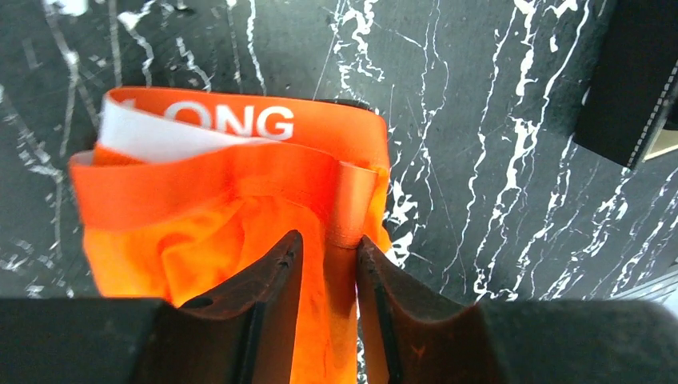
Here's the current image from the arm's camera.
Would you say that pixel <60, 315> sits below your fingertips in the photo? Yes.
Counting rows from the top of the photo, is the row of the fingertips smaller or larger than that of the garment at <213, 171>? Larger.
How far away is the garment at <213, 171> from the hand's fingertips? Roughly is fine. About 6 cm.
